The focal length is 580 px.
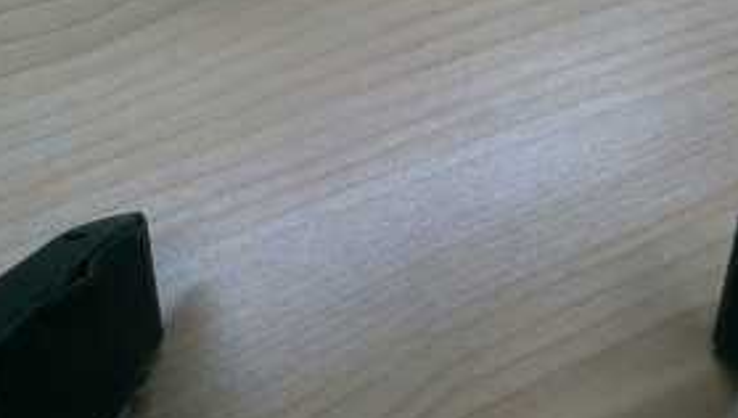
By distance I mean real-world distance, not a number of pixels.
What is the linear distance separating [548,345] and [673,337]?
0.071 ft

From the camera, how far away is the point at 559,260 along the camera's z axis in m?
0.102

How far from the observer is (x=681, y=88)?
4.67 inches

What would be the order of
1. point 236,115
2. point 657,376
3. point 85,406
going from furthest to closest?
point 236,115, point 657,376, point 85,406

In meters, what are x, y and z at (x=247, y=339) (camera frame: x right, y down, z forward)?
(-0.020, 0.022, 0.097)

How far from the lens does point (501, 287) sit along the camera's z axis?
10.0 centimetres

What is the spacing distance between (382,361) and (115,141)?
6.8cm

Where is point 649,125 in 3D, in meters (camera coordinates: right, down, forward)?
(0.057, -0.017, 0.115)

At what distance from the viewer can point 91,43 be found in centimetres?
12.5

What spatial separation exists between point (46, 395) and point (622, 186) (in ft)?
0.324

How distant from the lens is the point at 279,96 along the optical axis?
0.118 m

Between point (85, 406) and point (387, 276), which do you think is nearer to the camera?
point (85, 406)

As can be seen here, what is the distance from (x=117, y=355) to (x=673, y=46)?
0.404 feet

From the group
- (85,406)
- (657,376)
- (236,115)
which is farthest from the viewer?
(236,115)

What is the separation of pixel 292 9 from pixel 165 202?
0.053 meters

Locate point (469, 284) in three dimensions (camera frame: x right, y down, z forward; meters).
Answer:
(0.018, 0.013, 0.101)

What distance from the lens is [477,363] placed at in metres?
0.095

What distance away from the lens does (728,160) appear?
111 mm

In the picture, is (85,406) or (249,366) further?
(249,366)

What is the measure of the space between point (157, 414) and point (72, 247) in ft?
0.109

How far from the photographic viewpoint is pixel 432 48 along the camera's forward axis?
0.405 feet

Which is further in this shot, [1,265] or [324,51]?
[324,51]

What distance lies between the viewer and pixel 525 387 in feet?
0.305
